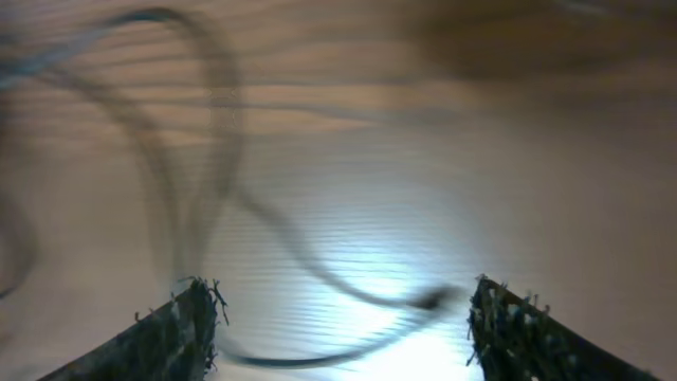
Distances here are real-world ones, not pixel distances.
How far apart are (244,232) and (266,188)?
1.36 inches

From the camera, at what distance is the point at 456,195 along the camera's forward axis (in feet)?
0.624

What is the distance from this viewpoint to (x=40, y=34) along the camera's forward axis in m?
0.252

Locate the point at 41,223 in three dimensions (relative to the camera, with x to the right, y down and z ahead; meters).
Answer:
(-0.244, 0.029, 0.282)

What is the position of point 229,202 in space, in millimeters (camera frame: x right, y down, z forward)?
(-71, 9, 230)

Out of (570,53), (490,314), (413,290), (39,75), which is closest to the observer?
(490,314)

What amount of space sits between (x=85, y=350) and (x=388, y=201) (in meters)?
0.293

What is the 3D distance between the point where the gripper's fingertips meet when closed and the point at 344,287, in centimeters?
12.5

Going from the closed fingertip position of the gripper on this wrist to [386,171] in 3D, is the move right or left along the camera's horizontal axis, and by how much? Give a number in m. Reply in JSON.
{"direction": "right", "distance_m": 0.030}

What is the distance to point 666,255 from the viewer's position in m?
0.167

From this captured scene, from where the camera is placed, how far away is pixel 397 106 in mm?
192

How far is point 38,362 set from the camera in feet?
1.018

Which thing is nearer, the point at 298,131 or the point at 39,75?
the point at 298,131

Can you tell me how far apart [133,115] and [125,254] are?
10.6 centimetres

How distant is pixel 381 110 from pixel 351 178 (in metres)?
0.043

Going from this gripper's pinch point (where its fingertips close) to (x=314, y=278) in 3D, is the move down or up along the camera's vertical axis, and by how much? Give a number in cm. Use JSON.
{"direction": "down", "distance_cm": 2.3}

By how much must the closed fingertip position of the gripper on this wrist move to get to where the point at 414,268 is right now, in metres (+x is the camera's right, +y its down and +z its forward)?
(0.047, 0.012, 0.108)

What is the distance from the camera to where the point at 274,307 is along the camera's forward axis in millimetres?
233

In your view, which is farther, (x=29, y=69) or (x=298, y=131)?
(x=29, y=69)

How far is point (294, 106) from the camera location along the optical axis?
208mm

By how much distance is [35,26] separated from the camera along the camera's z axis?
253 millimetres

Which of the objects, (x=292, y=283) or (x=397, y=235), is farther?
(x=292, y=283)

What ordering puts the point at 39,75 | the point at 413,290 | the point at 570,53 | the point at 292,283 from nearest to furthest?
1. the point at 570,53
2. the point at 413,290
3. the point at 292,283
4. the point at 39,75

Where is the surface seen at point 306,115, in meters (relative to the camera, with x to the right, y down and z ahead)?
(-0.018, -0.044, 0.207)

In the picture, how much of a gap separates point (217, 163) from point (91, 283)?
0.524 ft

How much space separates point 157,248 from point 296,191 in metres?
0.122

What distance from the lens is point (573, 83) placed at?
0.167 meters
